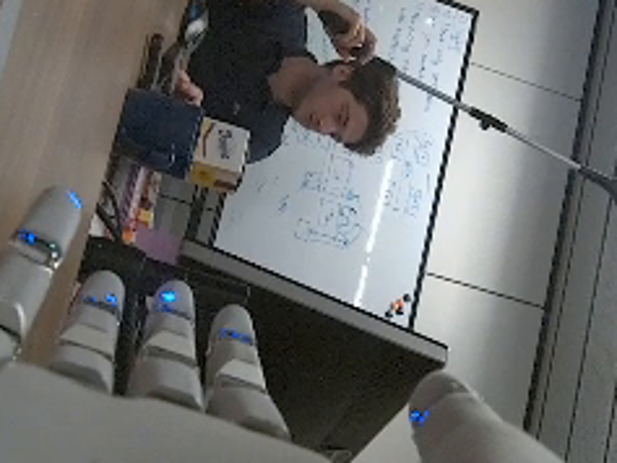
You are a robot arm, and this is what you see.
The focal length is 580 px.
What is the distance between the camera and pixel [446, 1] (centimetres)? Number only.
217.2
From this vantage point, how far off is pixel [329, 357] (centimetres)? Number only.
76.3
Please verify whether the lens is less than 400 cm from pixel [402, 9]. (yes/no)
yes
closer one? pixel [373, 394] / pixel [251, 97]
pixel [373, 394]
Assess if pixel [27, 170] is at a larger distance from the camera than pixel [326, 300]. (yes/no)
no
